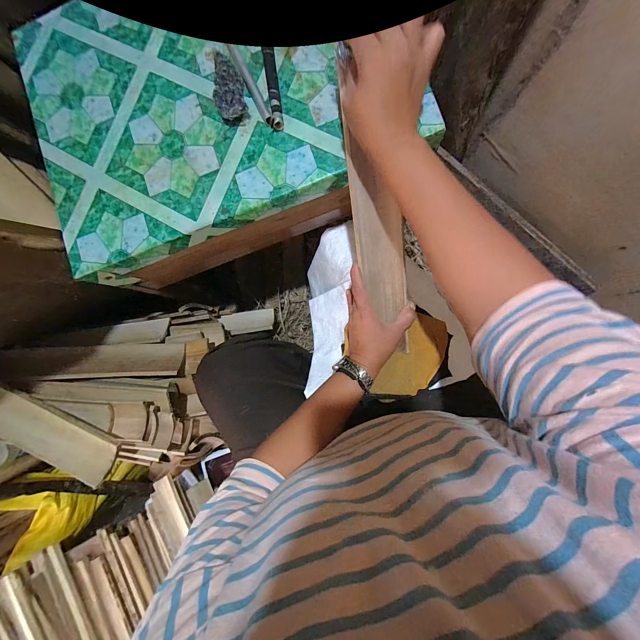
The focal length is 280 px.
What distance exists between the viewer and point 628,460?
0.460ft

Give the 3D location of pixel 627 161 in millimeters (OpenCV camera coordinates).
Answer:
(461, -238, 416)

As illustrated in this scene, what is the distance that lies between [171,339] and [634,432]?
0.68 meters

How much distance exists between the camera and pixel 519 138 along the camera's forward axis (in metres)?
0.52

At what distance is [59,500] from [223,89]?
982 mm

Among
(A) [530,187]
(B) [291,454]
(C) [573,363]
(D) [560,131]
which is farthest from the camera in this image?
(A) [530,187]

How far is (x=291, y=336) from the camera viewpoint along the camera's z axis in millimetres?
815

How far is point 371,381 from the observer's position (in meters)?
0.40

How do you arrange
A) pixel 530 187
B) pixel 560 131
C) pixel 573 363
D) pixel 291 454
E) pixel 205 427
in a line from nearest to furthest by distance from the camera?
pixel 573 363, pixel 291 454, pixel 560 131, pixel 530 187, pixel 205 427

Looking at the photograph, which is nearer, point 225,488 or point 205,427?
point 225,488

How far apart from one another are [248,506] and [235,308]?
0.57 metres

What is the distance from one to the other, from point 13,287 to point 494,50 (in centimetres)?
95.4

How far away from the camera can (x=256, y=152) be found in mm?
377

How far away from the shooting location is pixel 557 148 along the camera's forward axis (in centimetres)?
47.7

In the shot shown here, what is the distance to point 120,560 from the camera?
613 millimetres

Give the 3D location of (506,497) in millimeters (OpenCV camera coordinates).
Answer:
(112, 107, 166)

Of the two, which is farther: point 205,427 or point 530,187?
point 205,427

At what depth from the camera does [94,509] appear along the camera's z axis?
0.77 metres

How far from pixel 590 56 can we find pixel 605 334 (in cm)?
44.2

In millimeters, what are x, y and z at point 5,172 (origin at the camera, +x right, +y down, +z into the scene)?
(-460, -216, 406)

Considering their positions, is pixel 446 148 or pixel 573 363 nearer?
pixel 573 363

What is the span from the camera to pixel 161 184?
0.39m

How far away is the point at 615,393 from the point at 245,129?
0.47 meters
